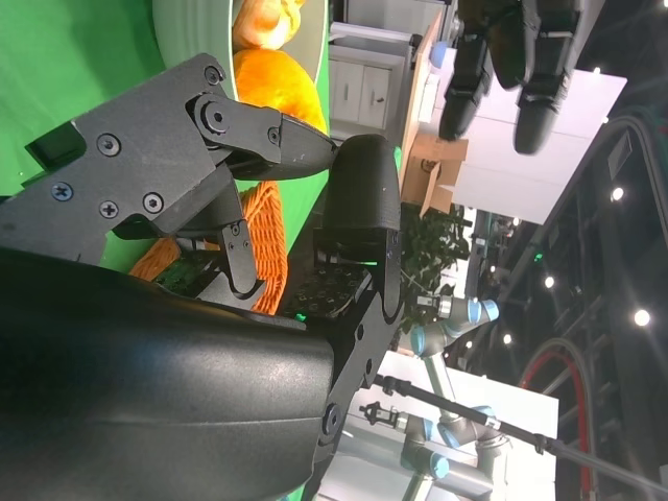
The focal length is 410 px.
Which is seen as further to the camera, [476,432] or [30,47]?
[476,432]

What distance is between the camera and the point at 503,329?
17.074 ft

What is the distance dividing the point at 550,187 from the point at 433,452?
6.188 feet

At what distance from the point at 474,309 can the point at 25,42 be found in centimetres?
126.1

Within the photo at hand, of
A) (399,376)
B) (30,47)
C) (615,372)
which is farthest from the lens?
(615,372)

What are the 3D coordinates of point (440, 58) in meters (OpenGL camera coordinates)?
(0.504, 0.947, -2.002)

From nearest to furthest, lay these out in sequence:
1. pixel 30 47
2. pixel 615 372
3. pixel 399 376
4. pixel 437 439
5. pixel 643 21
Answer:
pixel 30 47 < pixel 437 439 < pixel 399 376 < pixel 615 372 < pixel 643 21

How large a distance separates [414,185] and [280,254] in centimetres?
198.0

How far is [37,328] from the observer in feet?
0.199

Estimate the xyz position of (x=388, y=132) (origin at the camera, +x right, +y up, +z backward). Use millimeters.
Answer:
(272, 647, -2233)

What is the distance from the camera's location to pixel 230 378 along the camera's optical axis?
0.079m

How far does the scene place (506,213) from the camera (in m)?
2.767

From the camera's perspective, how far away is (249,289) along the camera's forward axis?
0.604ft

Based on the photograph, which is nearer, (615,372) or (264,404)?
(264,404)

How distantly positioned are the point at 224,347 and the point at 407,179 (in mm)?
2368

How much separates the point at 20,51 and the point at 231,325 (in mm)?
241

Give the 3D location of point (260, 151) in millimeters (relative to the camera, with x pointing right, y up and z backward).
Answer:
(-24, 30, -123)

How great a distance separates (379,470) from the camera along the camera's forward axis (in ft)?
5.540

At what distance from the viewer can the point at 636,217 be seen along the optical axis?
374.5cm

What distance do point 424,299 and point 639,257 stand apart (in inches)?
130.71

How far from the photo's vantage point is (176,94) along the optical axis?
10.0 cm

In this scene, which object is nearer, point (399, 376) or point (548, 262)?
point (399, 376)

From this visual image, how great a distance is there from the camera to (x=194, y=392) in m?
0.073
